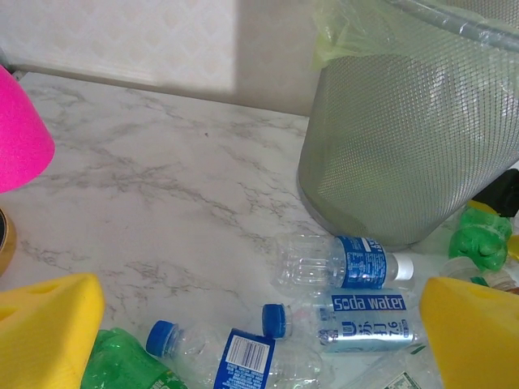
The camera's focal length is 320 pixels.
1. Seen from the camera, which direction should I sweep my arm to get from the green bottle seen at (x=119, y=365) over to the blue-labelled bottle seen at (x=336, y=320): left or right?
1: right 2: left
1: right
2. Approaching the blue cap seen at (x=274, y=319) to sweep it apart from the green bottle seen at (x=119, y=365): come at it from the right or left, in camera terms?
1: left 2: right
1: left
3. Numbering the items starting from the image's right edge, which gets number 1, the blue-labelled bottle seen at (x=336, y=320) or the white-labelled bottle seen at (x=203, y=352)?
1: the white-labelled bottle 2: the blue-labelled bottle
2: the blue-labelled bottle
